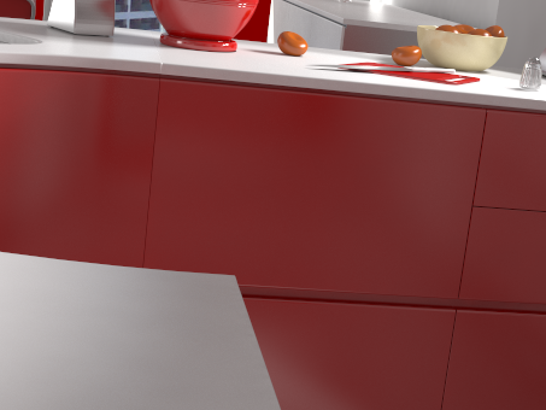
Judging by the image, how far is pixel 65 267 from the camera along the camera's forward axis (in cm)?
69

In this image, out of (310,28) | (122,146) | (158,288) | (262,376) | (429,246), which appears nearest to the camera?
(262,376)

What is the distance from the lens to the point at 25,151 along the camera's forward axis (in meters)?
1.82

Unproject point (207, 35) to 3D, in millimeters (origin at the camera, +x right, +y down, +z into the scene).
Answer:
(-129, -337, 2119)

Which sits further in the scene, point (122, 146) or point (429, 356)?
point (429, 356)

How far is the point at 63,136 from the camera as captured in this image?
72.4 inches

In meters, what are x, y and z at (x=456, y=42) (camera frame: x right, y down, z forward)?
(0.40, -0.35, 2.28)

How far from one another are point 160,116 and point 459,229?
23.6 inches

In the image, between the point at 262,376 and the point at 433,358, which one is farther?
the point at 433,358

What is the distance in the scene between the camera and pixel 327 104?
1.91m

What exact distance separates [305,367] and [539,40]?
5.37 feet

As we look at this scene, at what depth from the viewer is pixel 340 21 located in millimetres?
3853

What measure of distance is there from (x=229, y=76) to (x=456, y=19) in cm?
301

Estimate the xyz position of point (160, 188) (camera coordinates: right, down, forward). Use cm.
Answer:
(-20, -3, 191)

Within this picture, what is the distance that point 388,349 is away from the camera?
205cm

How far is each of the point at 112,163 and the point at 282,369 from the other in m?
0.51

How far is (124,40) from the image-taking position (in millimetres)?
2151

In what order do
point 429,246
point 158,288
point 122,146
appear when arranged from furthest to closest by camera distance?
point 429,246 > point 122,146 > point 158,288

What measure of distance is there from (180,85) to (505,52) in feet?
6.27

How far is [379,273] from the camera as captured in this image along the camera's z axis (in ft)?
6.58

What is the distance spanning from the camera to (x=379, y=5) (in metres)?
5.27

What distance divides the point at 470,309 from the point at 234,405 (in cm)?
161

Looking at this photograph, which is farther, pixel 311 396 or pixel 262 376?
pixel 311 396
